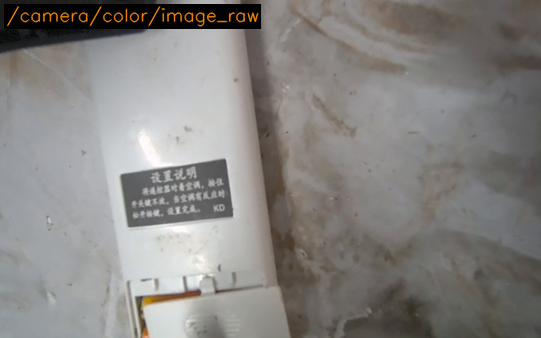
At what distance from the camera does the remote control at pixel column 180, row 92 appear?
10.2 cm
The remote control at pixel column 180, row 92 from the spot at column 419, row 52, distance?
7.7 cm
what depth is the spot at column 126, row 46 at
10.4 cm
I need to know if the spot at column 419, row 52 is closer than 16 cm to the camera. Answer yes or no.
yes
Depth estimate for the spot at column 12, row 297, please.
13.8 cm
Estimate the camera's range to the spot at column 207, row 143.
10.2 cm
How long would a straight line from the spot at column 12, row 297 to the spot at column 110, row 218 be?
6.2 cm
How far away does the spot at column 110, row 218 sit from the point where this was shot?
12.9 cm
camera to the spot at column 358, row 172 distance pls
11.5 cm
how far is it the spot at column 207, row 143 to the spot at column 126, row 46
3.9 cm
